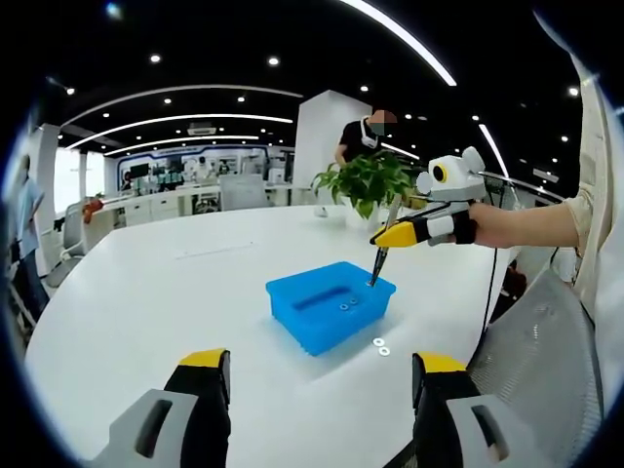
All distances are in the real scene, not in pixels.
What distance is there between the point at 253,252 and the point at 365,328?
361mm

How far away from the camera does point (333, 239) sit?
26.78 inches

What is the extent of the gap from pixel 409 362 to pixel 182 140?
5.775m

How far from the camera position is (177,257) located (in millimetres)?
442

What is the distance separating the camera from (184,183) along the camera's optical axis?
379.2 centimetres

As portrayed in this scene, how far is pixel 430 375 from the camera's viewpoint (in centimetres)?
7.5

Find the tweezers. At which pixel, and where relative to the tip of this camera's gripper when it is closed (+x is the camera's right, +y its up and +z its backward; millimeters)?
(379, 261), offset (65, 49, -130)

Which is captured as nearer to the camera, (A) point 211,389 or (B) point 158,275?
(A) point 211,389

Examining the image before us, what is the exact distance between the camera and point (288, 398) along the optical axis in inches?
6.84

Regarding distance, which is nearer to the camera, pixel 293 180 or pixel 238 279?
pixel 238 279

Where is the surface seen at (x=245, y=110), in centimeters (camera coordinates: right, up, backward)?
(-173.3, 316.3, -348.0)

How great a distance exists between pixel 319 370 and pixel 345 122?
3.341m

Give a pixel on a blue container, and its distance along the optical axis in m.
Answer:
(312, 314), 0.309 m

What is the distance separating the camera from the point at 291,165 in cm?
489.6

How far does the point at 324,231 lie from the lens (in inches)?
29.86

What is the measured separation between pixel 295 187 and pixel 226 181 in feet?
4.690

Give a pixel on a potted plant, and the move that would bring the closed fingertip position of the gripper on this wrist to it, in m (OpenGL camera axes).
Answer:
(366,179), offset (0.143, 0.317, -0.558)

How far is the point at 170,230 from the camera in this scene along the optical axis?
0.653 m

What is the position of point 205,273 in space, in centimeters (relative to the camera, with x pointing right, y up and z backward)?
(-25.8, -4.2, -39.4)

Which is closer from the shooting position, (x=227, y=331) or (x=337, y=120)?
(x=227, y=331)
